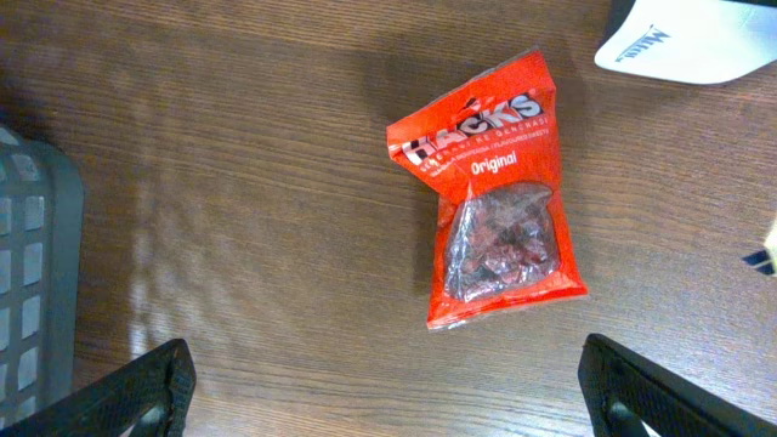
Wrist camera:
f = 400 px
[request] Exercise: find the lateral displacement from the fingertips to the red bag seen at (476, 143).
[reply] With respect to the gripper tips, the lateral displacement of the red bag seen at (476, 143) is 5.0cm to the right.
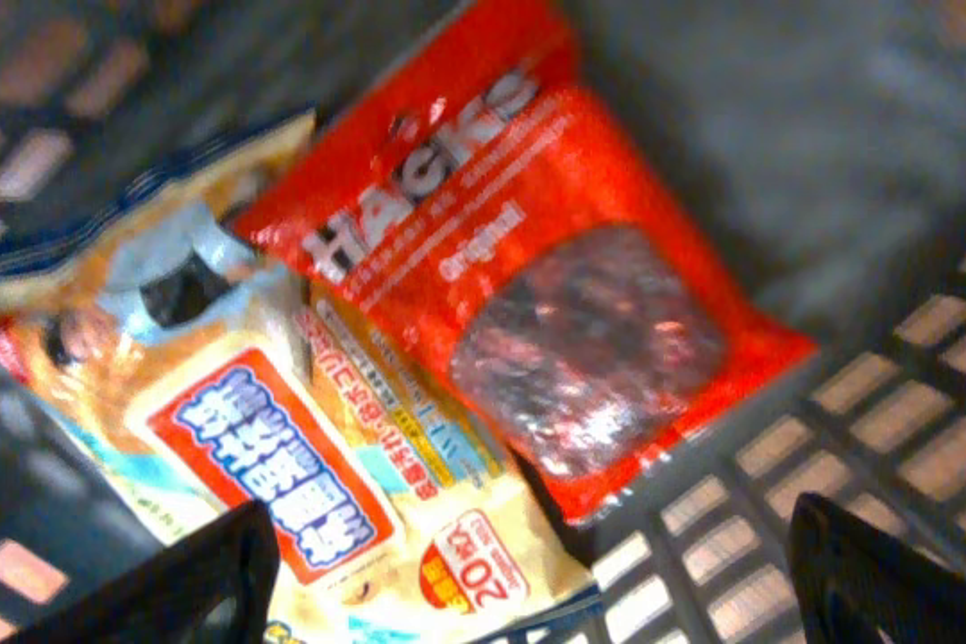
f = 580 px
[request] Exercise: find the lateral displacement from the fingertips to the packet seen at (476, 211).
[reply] With respect to the gripper tips, the lateral displacement of the packet seen at (476, 211) is 1.7cm to the left.
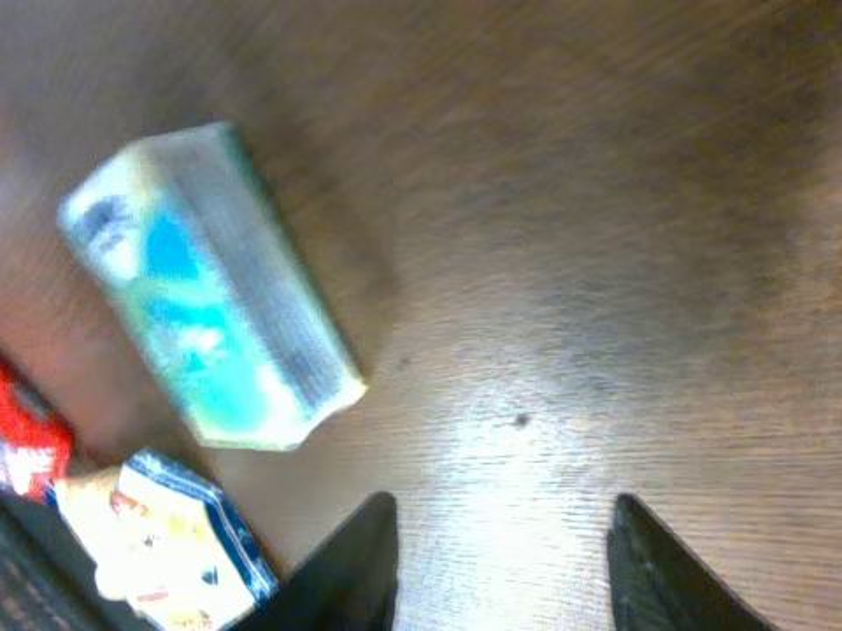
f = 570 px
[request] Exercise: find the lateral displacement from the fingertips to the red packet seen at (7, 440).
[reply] With respect to the gripper tips, the lateral displacement of the red packet seen at (7, 440) is 32.3cm to the left.
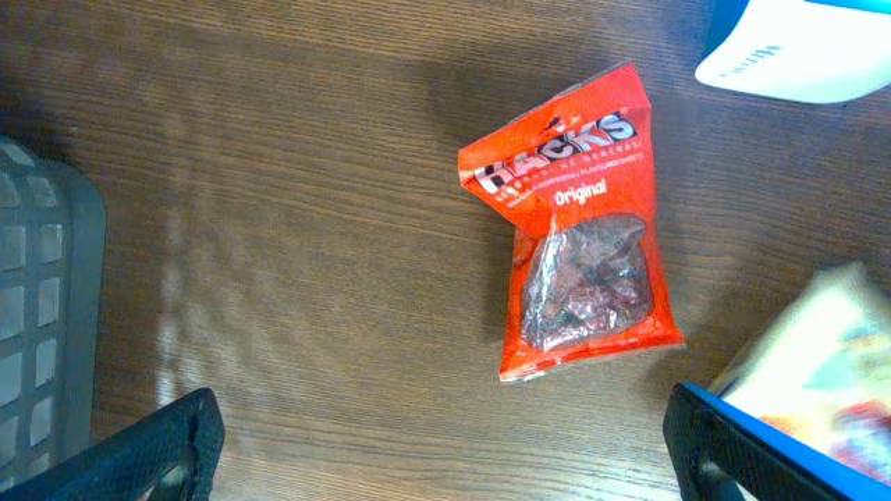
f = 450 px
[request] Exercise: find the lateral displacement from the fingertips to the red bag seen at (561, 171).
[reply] With respect to the gripper tips, the lateral displacement of the red bag seen at (561, 171) is 5.7cm to the right.
